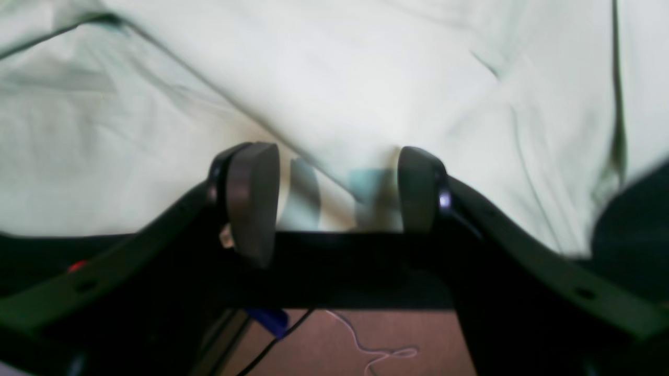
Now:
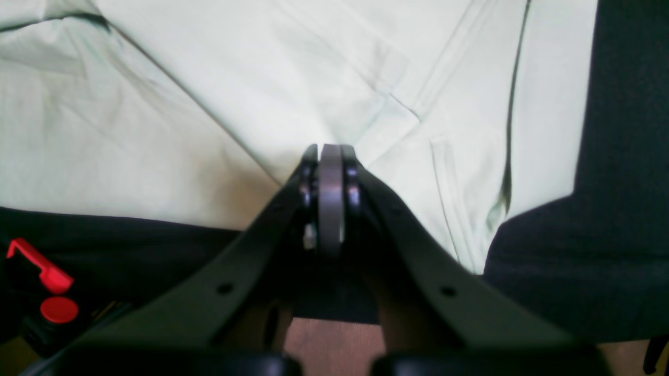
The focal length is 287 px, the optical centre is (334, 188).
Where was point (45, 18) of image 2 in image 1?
[55, 30]
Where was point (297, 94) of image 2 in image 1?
[344, 73]
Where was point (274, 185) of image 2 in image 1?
[330, 182]
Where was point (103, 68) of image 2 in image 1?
[128, 78]
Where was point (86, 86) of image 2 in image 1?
[115, 101]
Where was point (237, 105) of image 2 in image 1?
[277, 97]
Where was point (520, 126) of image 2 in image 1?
[631, 69]
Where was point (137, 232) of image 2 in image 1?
hidden
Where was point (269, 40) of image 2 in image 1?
[303, 13]
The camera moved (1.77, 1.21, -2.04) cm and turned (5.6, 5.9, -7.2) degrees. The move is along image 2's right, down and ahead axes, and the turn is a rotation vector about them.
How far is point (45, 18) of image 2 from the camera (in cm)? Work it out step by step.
Same point in image 1: (55, 30)
Lens distortion: too large to triangulate
Depth ≈ 17.3 cm
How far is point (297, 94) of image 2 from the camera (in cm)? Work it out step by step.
Same point in image 1: (344, 73)
Lens distortion: small
With the camera's turn undone = (344, 73) rotated by (-5.6, -5.9, 7.2) degrees = (327, 105)
Shift in x = 327 - 297 = 30 px
Pixels from centre = 327 - 334 = -7 px
Depth = (focal length * move right - pixels from centre * move ahead) / shift = (287 * 1.77 - (-7) * (-2.04)) / 30 = (507.99 - 14.28) / 30 = 493.71 / 30 = 16.5 cm
